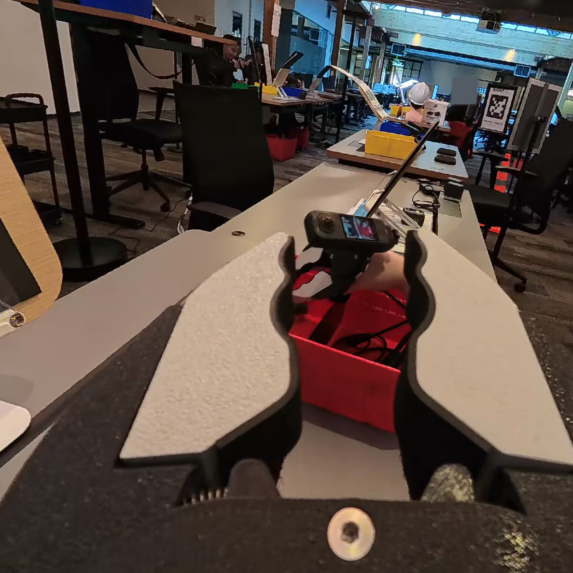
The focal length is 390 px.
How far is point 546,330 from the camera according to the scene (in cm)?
197.8

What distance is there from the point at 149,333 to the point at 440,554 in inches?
2.72

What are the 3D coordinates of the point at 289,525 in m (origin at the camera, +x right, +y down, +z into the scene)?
(0.001, 0.030, 0.053)

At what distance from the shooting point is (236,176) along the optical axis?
5.343ft

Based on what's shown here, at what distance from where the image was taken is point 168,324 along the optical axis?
0.09 meters

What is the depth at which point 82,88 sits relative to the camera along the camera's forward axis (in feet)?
7.76

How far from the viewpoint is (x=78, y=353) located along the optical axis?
577 mm

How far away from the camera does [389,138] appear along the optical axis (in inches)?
77.10

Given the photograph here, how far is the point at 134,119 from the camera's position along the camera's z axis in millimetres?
3081

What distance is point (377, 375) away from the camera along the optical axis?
433 mm

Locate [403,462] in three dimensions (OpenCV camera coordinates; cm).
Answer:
(13.8, 19.7, 43.8)

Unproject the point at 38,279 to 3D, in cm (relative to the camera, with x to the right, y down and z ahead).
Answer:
(-23.5, -1.1, 43.7)

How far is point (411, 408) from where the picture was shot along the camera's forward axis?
0.07 metres
